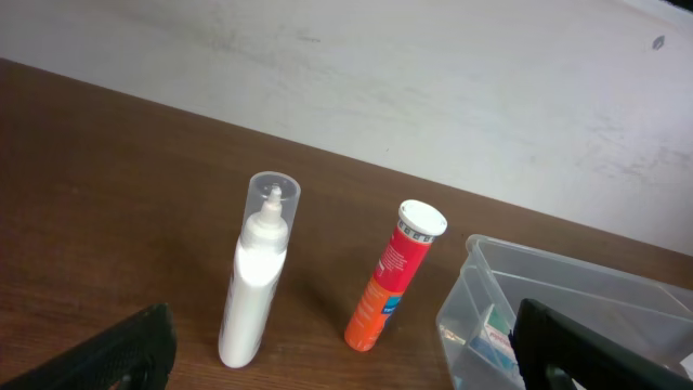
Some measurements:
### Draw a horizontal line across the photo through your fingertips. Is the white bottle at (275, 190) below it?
No.

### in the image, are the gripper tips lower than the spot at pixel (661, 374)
No.

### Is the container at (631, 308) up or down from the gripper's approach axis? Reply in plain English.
You'd move down.

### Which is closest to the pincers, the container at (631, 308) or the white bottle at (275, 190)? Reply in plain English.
It would be the white bottle.

